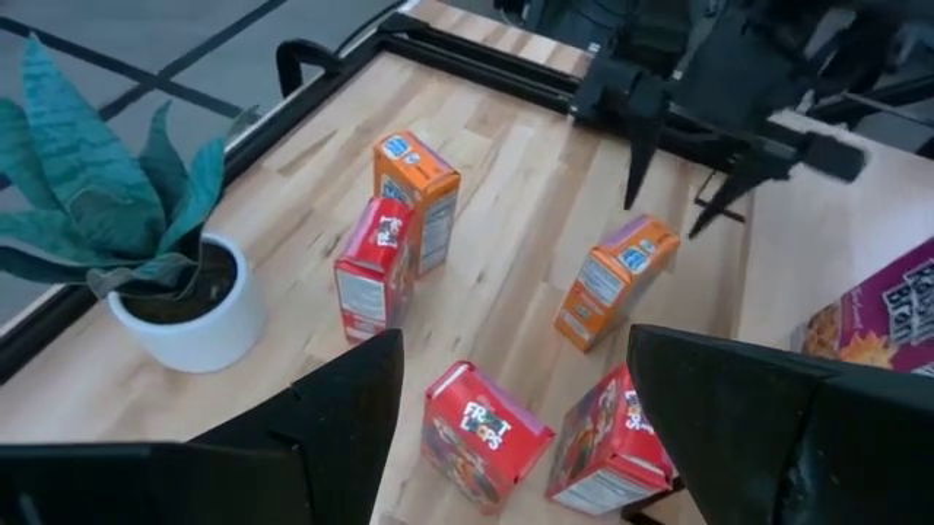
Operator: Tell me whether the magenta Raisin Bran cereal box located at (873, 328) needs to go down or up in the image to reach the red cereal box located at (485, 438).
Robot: down
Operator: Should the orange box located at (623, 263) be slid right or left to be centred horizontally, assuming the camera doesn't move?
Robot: left
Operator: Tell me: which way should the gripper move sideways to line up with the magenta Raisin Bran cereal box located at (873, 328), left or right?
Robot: right
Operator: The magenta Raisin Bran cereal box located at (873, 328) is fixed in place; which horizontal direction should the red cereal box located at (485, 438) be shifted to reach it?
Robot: right
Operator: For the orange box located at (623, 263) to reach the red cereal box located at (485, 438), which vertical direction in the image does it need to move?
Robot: down
